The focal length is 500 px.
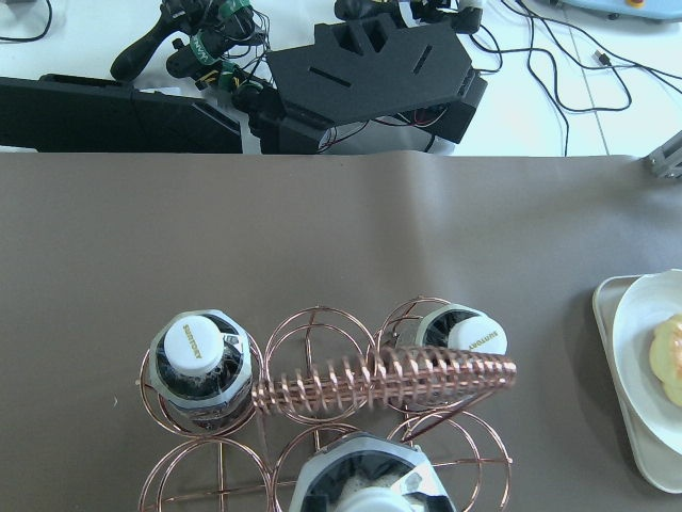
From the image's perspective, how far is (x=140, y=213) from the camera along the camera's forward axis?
507mm

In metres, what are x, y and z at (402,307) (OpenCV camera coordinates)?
(0.062, 0.050, 0.508)

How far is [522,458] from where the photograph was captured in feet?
1.556

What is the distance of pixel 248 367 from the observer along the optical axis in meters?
0.311

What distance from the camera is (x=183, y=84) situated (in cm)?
66.6

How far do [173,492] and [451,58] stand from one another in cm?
55.7

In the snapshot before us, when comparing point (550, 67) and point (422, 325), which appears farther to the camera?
point (550, 67)

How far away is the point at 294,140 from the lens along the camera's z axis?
1.819 feet

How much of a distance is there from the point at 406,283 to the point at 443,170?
149 mm

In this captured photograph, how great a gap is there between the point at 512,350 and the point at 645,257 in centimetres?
20.9

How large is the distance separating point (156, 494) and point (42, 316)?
0.637 ft

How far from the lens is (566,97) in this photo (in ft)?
2.569

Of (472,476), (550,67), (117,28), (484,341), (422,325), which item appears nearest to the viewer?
(484,341)

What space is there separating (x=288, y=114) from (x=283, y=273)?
0.594ft

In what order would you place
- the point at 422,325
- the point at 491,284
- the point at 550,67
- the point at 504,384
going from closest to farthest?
the point at 504,384, the point at 422,325, the point at 491,284, the point at 550,67

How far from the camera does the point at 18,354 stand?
0.446 meters

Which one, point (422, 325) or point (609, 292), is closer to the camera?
point (422, 325)

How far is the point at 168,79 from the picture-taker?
0.667m

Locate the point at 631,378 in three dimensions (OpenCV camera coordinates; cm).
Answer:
(29.5, 12.2, 50.4)

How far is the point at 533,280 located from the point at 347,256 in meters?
0.206

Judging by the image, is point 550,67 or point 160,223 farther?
point 550,67

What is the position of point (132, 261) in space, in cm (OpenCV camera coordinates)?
(-20.6, 0.3, 49.0)

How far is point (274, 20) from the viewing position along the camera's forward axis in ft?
2.420
